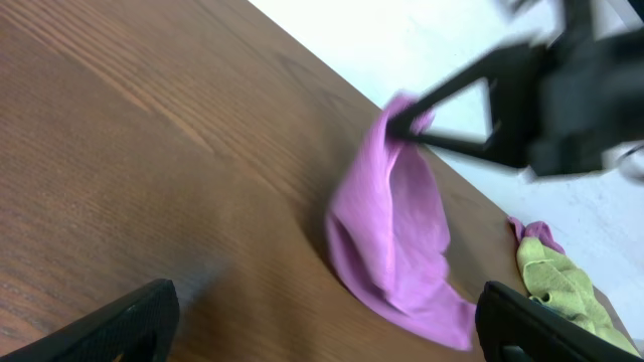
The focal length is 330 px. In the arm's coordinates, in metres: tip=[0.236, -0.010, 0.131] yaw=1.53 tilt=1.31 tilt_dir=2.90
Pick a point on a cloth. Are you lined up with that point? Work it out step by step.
Cloth: at (387, 231)
Going straight down, the gripper lands: below the picture
Offset right in the picture ~ 0.101 m
Offset up in the picture ~ 0.100 m
Picture right, in the arm's axes = (cos(yaw), sin(yaw)) = (cos(1.53), sin(1.53)) = (0.041, 0.999)
Picture up, in the arm's axes = (-sin(yaw), cos(yaw)) = (-0.999, 0.041)
Move = offset right * picture right + offset up * picture up = 0.101 * (0.041, 0.999) + 0.100 * (-0.999, 0.041) = (-0.096, 0.105) m
Goal = tip + move = (0.236, -0.010) + (-0.096, 0.105) = (0.140, 0.095) m
Distance to move = sqrt((-0.096)**2 + 0.105**2) = 0.142 m
Lined up (within 0.02 m)? 0.142 >= 0.02, so no
